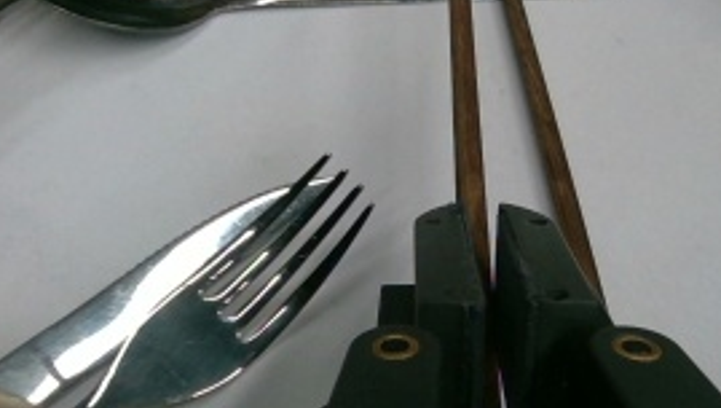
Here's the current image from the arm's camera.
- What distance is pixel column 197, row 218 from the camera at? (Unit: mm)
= 151
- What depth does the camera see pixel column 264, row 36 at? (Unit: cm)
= 18
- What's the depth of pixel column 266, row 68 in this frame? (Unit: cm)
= 18
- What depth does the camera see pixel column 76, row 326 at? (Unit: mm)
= 132
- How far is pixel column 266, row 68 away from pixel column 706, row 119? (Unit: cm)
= 14
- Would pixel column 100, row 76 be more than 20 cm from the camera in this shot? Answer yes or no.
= no
